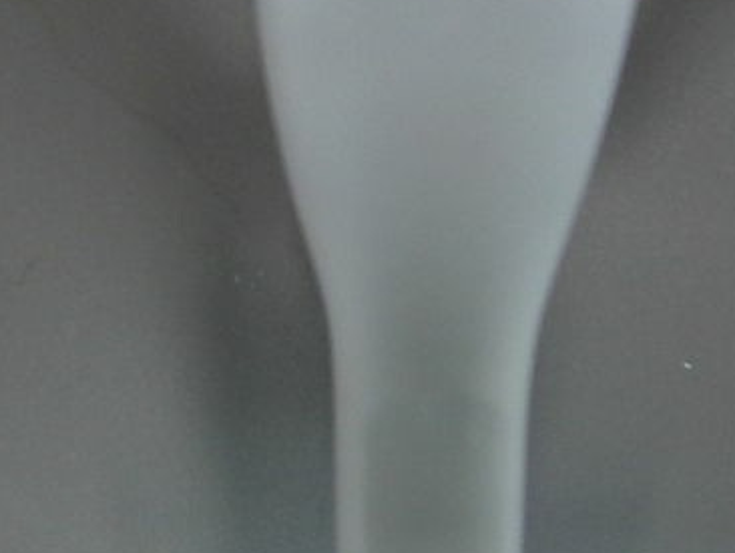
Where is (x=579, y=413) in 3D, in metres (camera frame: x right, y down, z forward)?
(0.050, 0.032, 0.226)

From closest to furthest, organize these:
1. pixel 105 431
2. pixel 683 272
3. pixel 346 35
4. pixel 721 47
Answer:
1. pixel 346 35
2. pixel 721 47
3. pixel 683 272
4. pixel 105 431

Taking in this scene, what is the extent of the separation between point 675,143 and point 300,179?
0.253 ft

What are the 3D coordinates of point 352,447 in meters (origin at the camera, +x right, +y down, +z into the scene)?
(-0.003, 0.029, 0.160)

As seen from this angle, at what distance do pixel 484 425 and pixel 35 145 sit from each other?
0.336 feet

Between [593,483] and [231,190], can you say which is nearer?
[231,190]

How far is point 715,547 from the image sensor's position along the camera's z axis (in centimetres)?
25.7

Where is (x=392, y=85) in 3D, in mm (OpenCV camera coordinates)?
(4, -28, 136)

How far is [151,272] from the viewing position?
0.201 m

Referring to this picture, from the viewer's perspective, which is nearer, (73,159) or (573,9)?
(573,9)

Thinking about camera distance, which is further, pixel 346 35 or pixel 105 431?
pixel 105 431

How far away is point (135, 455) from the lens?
0.781 feet

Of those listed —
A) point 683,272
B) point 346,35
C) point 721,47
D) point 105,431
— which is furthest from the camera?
point 105,431

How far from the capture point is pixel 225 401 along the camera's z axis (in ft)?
0.739

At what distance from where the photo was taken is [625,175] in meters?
0.185

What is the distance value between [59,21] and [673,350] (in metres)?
0.148

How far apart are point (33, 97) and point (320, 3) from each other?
0.070 meters

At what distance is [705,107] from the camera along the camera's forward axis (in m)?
0.176

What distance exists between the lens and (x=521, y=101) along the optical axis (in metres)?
0.140

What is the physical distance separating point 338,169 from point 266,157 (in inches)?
1.69

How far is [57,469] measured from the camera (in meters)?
0.242

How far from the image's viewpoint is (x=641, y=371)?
21.7 cm

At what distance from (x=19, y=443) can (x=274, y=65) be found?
5.42 inches
